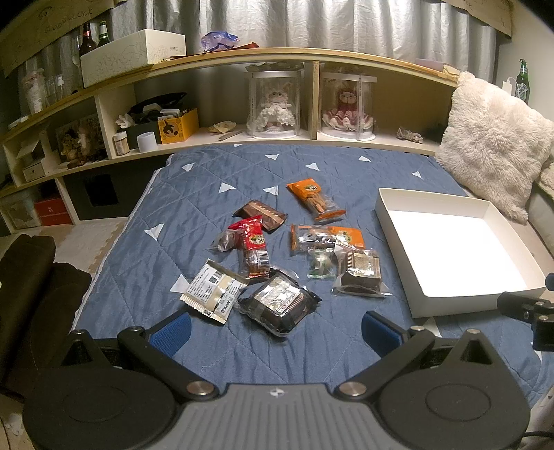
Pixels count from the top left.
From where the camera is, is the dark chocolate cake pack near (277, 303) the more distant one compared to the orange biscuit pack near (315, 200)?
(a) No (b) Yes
(a)
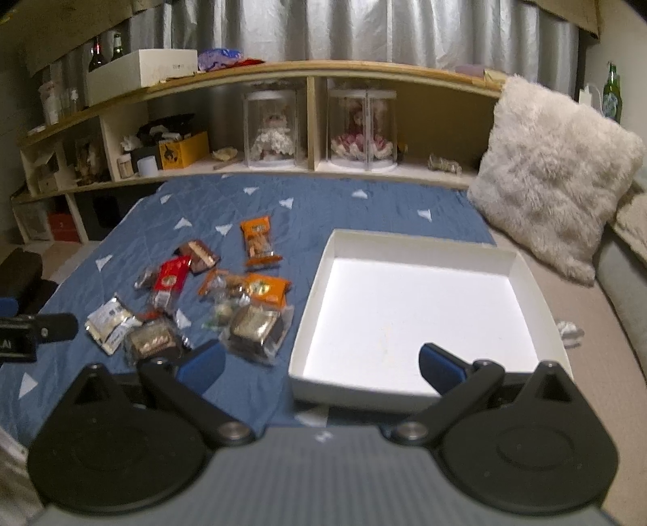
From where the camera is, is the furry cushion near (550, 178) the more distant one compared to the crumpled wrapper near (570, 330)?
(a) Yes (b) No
(a)
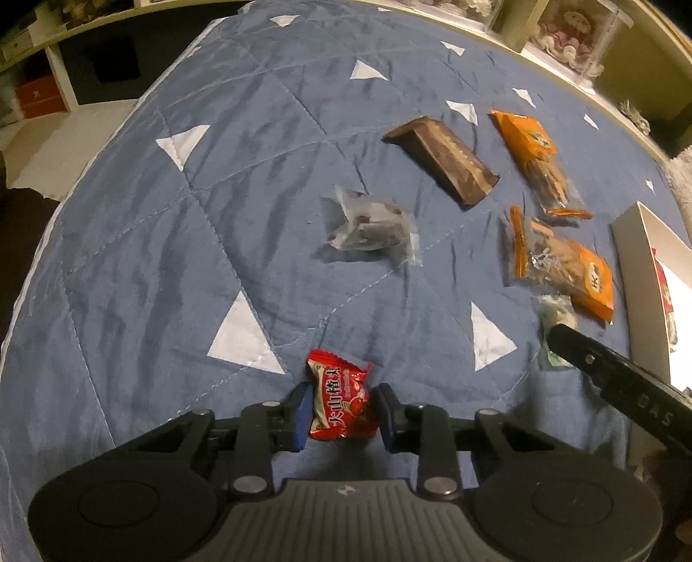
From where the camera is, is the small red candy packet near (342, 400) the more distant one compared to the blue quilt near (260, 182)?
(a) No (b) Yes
(a)
